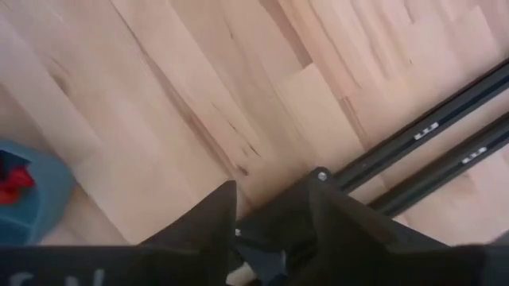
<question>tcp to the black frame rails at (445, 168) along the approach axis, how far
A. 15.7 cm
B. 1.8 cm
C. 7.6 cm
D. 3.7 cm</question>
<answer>A</answer>
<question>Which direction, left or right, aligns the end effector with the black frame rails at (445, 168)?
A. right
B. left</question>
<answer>A</answer>
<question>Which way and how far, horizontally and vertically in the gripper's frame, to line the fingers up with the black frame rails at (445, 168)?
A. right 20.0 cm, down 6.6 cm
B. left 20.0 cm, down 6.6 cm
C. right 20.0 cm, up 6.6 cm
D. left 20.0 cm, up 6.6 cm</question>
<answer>A</answer>
